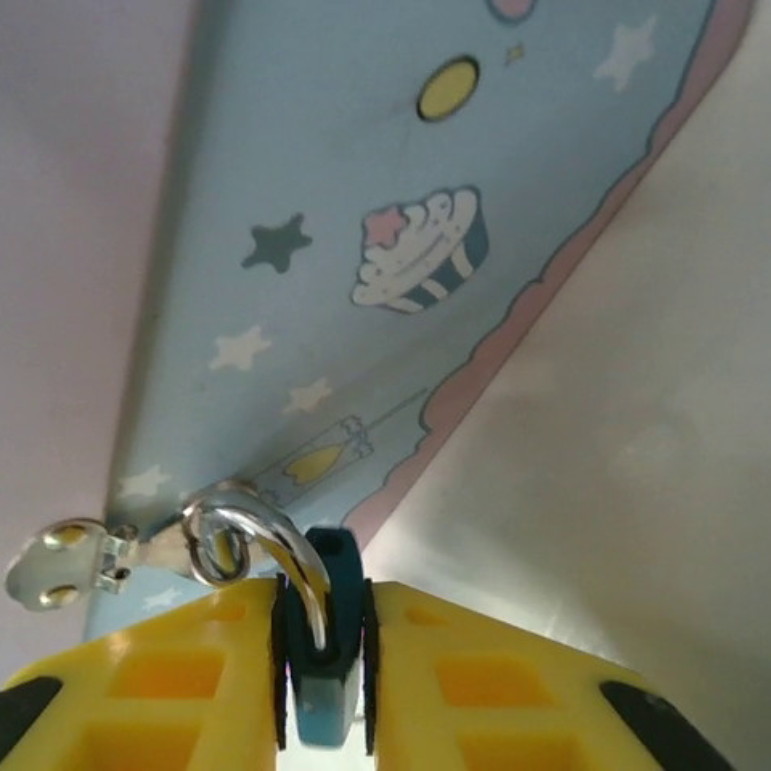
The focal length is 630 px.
Prompt: From the camera's view, is the claim 'the hasp near column 68, row 562 is not right of the small dark bluish padlock near column 326, row 651' mistaken?
Response: no

Prompt: If something were placed exactly halfway between the hasp near column 68, row 562 and the small dark bluish padlock near column 326, row 651, would it appear to the left of the hasp near column 68, row 562?
Response: no

